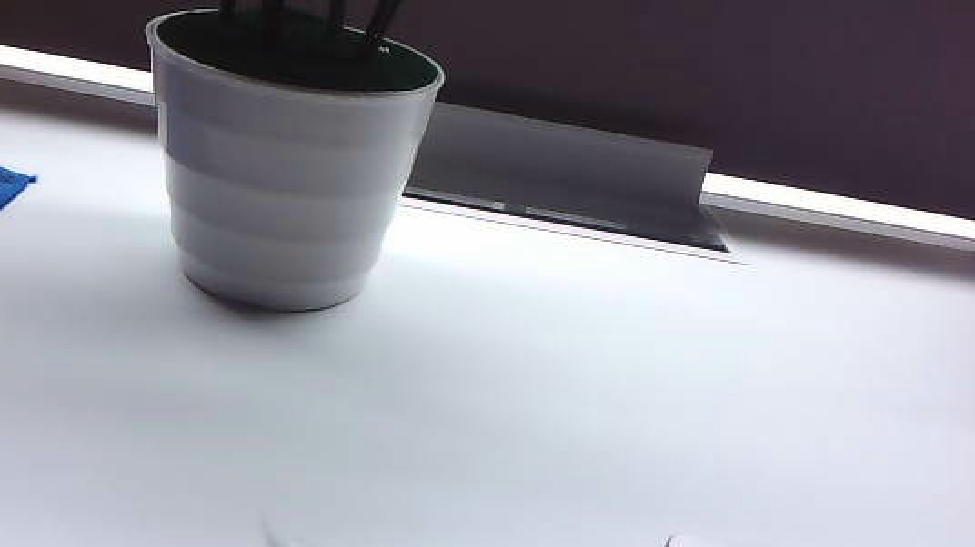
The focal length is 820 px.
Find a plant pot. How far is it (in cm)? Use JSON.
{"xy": [286, 175], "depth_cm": 39.4}
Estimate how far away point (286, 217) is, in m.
0.408
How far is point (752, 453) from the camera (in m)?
0.413
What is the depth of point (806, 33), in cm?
70.5
